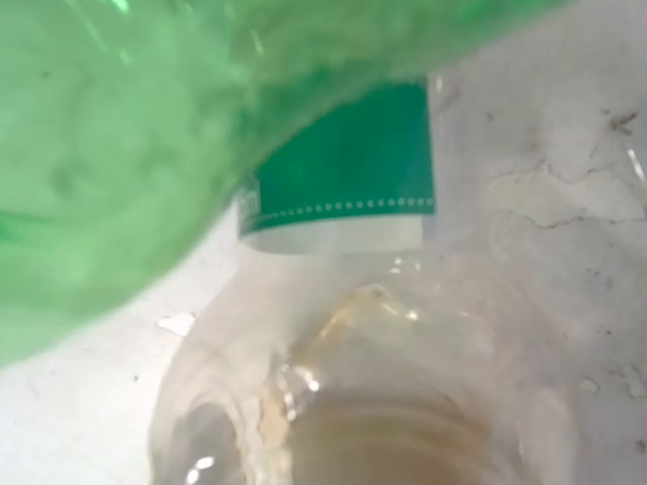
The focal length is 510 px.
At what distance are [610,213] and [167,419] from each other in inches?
4.27

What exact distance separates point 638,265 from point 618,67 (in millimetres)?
40

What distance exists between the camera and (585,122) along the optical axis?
10.4 centimetres

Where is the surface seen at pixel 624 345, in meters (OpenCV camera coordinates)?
(0.065, 0.021, 0.101)

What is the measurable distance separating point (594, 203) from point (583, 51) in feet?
0.100

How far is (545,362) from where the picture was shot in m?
0.104

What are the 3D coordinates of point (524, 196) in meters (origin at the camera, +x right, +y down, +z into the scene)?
(0.044, -0.009, 0.106)

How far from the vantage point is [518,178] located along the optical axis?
4.20 inches

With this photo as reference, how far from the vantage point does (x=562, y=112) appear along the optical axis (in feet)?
0.344

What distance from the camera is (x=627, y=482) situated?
0.330 feet

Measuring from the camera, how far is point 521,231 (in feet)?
0.349

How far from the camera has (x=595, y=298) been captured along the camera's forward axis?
0.337ft

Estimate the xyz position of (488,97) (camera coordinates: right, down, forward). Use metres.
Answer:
(0.036, -0.029, 0.108)

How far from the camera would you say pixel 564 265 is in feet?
0.342

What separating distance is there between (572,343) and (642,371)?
0.016 metres

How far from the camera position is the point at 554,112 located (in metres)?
0.105
